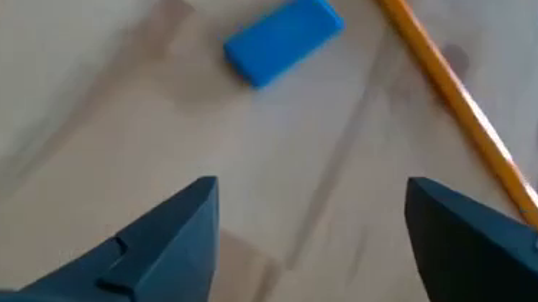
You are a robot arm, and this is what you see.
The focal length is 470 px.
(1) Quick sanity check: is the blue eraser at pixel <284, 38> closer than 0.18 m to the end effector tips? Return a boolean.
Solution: true
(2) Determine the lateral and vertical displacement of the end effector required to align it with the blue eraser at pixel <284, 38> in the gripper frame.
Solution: 0.008 m left, 0.023 m up
